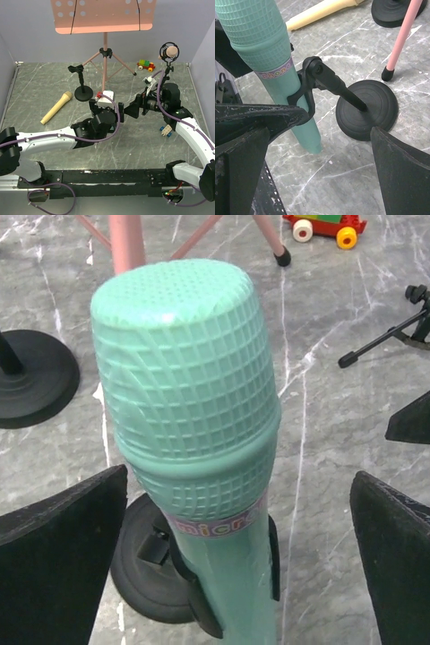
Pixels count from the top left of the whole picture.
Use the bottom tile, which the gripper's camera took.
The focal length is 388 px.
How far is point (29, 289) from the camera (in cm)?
43.8
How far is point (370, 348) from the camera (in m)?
0.43
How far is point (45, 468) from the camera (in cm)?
34.7
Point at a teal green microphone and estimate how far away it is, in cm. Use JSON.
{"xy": [185, 385], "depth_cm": 7.8}
